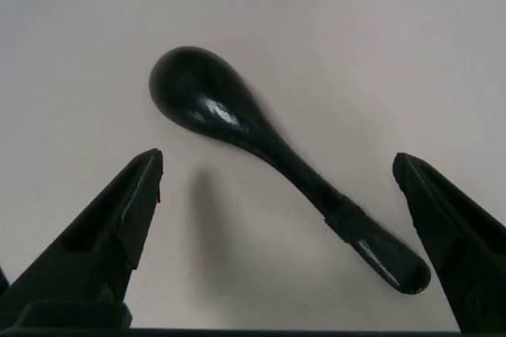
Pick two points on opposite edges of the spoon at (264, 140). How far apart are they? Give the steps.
Actual span ≈ 15.7 cm
Edges: (158, 61), (423, 260)
Span in pixels = √((423 − 158)² + (260 − 61)²) = 331 px
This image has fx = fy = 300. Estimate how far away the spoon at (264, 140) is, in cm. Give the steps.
Distance = focal length × actual span / span in pixels = 300 × 15.7 / 331 = 14.2 cm
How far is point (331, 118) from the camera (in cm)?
15.6
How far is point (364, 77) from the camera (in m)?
0.160
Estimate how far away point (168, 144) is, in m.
0.150
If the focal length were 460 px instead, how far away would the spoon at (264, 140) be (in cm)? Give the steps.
Distance = focal length × actual span / span in pixels = 460 × 15.7 / 331 = 21.8 cm
